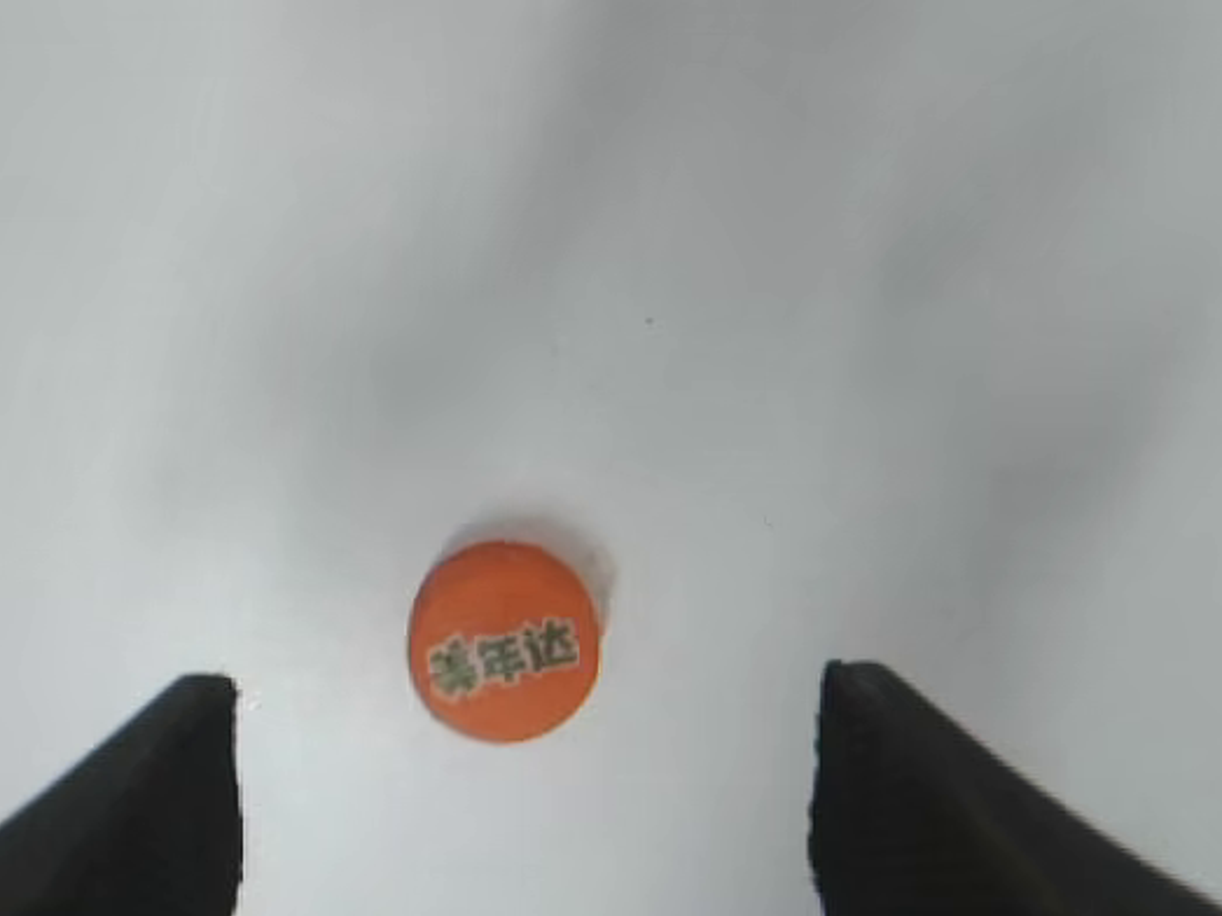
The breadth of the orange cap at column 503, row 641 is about 0.026 metres.
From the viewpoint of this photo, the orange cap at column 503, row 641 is 0.157 metres away.
